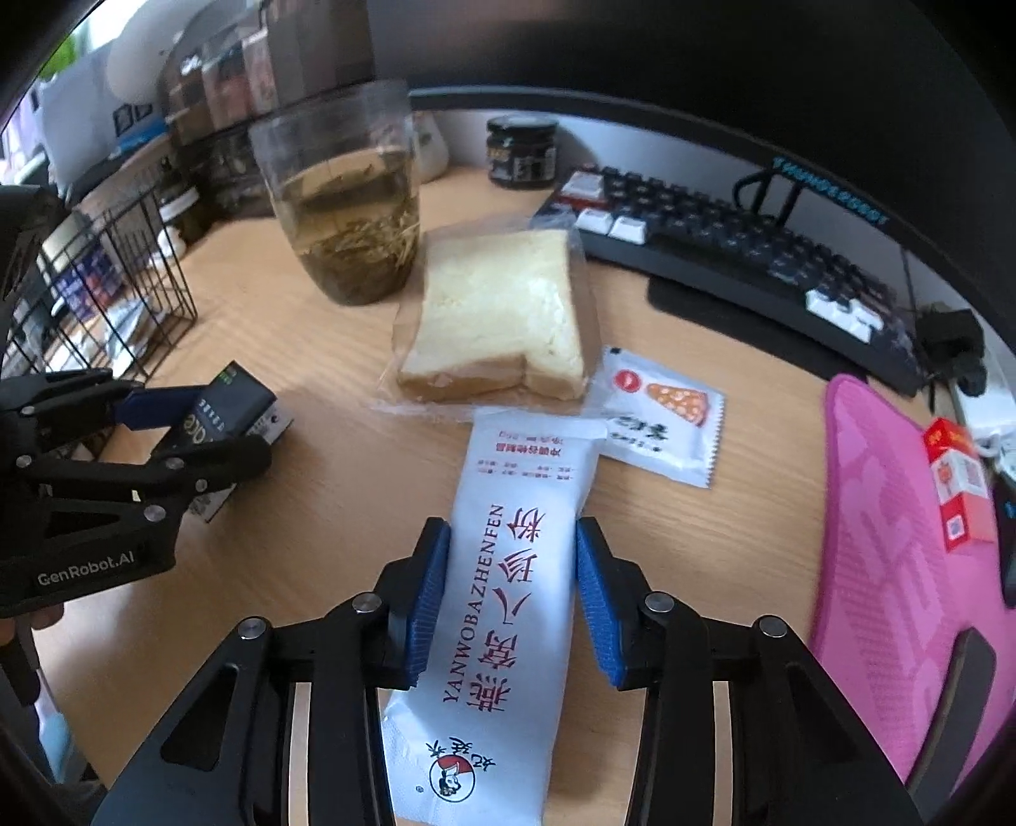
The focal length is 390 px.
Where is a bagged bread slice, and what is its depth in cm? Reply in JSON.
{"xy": [499, 322], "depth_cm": 17.3}
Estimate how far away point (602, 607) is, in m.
0.08
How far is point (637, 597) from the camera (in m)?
0.08
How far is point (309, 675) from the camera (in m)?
0.06
